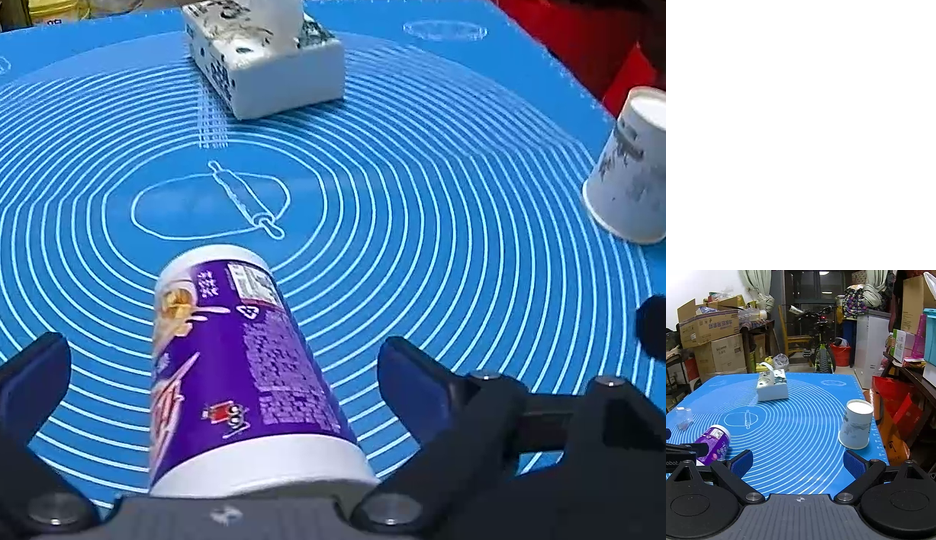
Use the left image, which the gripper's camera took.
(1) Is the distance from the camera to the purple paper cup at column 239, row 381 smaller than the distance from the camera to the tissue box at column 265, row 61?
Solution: Yes.
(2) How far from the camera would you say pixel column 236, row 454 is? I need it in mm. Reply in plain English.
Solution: The range from the camera to pixel column 236, row 454 is 150 millimeters.
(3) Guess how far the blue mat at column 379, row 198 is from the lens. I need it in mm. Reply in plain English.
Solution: Looking through the camera, the blue mat at column 379, row 198 is about 348 millimeters away.
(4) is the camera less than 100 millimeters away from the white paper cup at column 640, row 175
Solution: No.
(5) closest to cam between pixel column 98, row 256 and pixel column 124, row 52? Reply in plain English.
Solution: Of pixel column 98, row 256 and pixel column 124, row 52, nearest the camera position is pixel column 98, row 256.
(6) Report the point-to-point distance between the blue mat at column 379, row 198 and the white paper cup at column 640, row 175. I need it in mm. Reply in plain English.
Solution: Taking depth into account, the blue mat at column 379, row 198 and the white paper cup at column 640, row 175 are 165 millimeters apart.
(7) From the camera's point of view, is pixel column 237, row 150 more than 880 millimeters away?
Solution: No.
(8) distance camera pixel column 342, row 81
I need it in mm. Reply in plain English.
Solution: The z-distance from the camera to pixel column 342, row 81 is 416 millimeters.
